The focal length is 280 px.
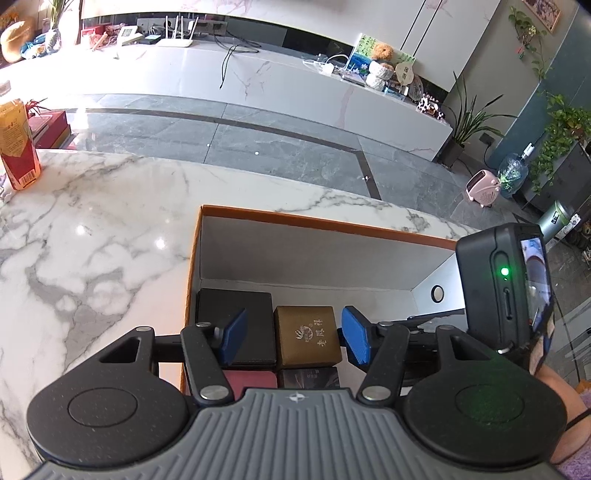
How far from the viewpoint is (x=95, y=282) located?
0.252 m

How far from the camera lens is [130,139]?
40.14 inches

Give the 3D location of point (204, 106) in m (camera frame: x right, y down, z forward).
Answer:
(-0.505, -0.770, 1.314)

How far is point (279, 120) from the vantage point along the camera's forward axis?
4.692ft

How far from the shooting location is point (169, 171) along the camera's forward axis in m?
0.387

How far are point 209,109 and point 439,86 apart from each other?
154.0 cm

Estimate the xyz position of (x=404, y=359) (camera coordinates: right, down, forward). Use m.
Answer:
(0.034, 0.035, 0.076)

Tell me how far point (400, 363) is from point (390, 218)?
43.4cm

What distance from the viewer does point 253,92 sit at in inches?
53.61

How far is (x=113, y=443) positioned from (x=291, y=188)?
0.429m

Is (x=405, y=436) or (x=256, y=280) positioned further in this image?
(x=256, y=280)

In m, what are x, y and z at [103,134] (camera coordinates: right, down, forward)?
(-0.917, -0.534, 0.994)

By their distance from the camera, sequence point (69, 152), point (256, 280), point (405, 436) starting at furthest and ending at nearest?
point (69, 152), point (256, 280), point (405, 436)

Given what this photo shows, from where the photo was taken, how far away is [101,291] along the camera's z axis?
250mm

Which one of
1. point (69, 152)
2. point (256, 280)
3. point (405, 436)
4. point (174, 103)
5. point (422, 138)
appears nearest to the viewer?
point (405, 436)

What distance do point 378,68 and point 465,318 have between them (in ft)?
5.447

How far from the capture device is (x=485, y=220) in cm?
156.2

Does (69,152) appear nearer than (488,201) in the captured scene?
Yes

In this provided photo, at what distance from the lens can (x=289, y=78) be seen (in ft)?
4.295

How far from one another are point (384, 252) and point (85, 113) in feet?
5.448

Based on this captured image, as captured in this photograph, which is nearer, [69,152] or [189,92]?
[69,152]

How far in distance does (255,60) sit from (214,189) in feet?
4.006

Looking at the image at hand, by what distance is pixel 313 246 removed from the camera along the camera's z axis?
0.266 metres
